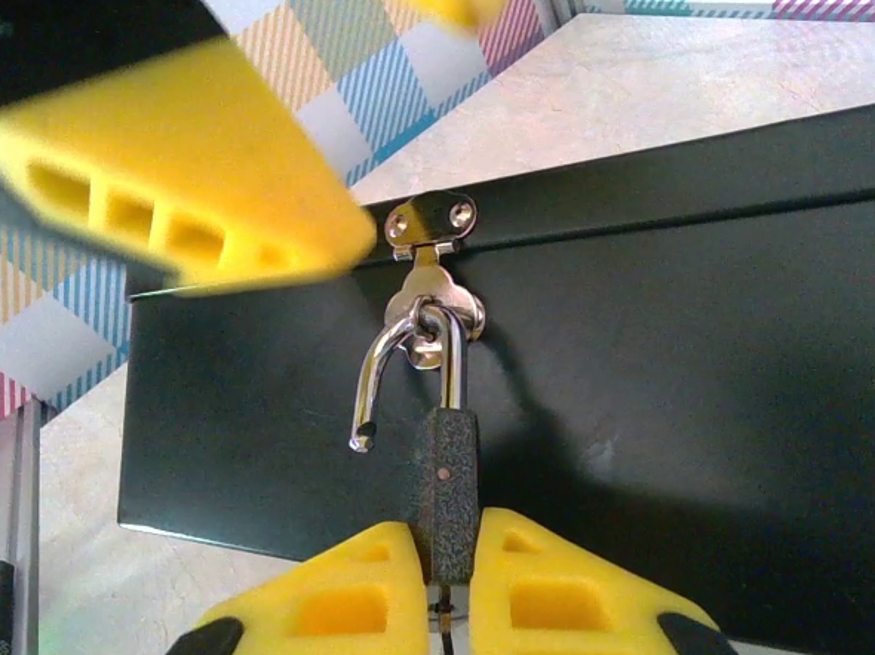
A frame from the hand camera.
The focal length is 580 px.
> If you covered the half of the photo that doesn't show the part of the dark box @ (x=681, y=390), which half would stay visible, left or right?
right
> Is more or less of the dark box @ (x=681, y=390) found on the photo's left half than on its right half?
less
